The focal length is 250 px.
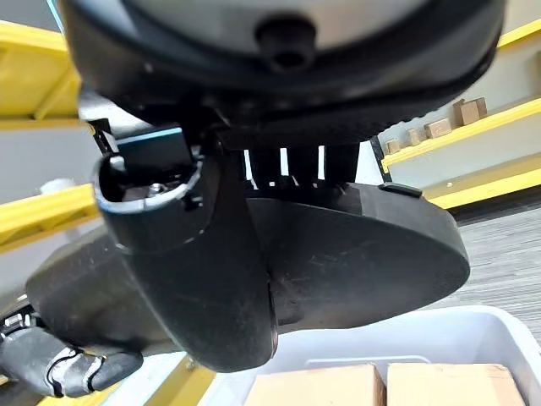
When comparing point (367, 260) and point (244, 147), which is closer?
point (244, 147)

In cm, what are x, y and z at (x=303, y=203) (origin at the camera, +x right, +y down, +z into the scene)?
(1.4, -0.3, 10.6)

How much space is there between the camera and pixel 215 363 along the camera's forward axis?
0.352 feet

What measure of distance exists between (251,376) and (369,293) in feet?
1.89

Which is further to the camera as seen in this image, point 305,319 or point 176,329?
point 305,319

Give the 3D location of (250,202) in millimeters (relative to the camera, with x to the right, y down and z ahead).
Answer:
(-7, -3, 98)

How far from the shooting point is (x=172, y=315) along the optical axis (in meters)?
0.09

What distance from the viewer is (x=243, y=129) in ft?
0.22

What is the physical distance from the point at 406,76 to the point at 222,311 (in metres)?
0.09

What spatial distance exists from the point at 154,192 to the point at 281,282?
0.255ft

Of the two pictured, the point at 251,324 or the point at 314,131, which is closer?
the point at 314,131

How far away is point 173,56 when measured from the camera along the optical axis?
4.8cm

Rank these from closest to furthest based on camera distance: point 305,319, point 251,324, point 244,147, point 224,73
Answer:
point 224,73 → point 244,147 → point 251,324 → point 305,319

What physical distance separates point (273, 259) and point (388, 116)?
0.232 ft

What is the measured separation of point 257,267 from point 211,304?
0.068 feet

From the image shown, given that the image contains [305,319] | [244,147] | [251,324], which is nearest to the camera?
[244,147]

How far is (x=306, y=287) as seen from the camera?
131 millimetres

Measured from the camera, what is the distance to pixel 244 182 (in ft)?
0.34

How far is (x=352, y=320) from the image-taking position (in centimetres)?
14.5

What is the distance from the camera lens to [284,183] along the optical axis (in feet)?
0.37

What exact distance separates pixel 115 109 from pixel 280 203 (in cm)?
6.0

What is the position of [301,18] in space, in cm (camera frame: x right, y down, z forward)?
(0.6, -3.3, 4.5)

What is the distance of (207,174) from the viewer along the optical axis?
0.07 m
